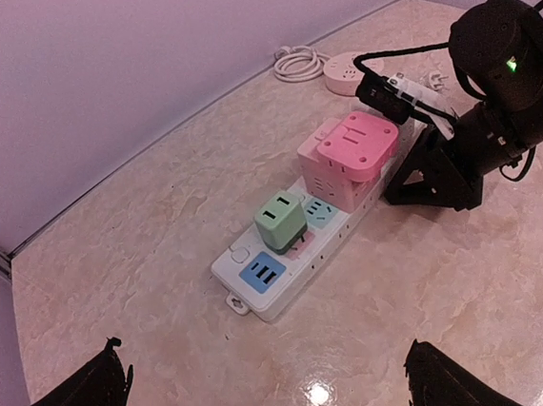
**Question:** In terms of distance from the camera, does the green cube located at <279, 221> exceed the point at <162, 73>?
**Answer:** No

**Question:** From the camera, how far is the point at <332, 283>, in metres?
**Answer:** 0.311 m

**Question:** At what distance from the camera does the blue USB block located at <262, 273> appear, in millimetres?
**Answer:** 302 mm

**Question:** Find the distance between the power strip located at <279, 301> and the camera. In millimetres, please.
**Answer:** 288 mm

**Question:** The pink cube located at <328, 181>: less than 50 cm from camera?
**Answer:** Yes

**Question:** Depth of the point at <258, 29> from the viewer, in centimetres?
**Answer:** 60.0 cm

